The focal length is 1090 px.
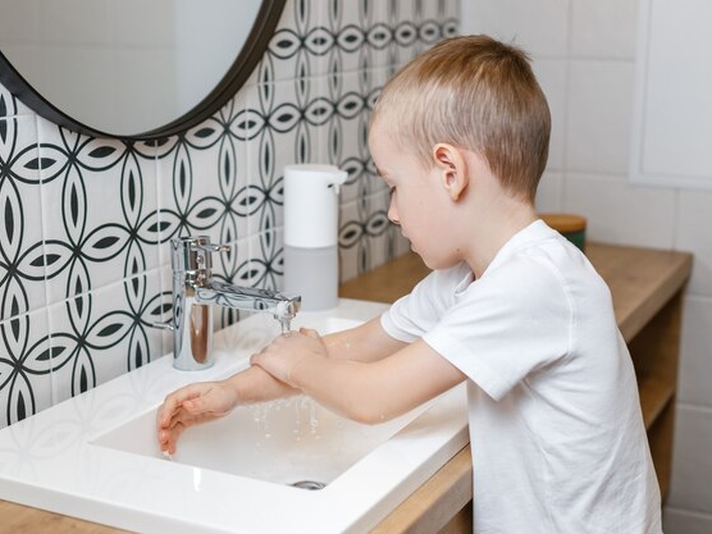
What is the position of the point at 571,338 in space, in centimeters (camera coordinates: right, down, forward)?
(23, 8, 117)

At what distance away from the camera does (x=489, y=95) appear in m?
1.16

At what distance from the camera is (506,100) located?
116cm

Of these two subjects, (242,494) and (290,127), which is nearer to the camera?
(242,494)

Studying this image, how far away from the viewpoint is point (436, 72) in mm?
1171

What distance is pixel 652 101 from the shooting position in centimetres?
205

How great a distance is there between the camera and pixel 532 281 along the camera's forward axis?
1142 mm

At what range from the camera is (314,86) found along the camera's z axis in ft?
5.72

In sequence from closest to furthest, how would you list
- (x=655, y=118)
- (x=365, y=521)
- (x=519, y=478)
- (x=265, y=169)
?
(x=365, y=521) < (x=519, y=478) < (x=265, y=169) < (x=655, y=118)

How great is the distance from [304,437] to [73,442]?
0.38 metres

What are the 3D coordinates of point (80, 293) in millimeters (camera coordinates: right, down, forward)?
(-328, 32, 1294)

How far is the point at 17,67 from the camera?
114cm

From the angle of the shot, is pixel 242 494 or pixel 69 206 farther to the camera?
pixel 69 206

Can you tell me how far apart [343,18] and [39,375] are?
833mm

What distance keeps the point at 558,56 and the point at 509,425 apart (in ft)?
3.68

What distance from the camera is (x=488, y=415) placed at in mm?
1200

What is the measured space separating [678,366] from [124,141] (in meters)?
1.27

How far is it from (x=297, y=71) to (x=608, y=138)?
28.4 inches

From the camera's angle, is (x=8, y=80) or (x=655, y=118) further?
(x=655, y=118)

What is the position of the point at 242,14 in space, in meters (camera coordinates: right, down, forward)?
(-0.16, -0.35, 1.53)

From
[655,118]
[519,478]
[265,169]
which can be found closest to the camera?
[519,478]

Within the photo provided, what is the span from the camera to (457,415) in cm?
126

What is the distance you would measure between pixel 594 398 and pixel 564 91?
1074mm
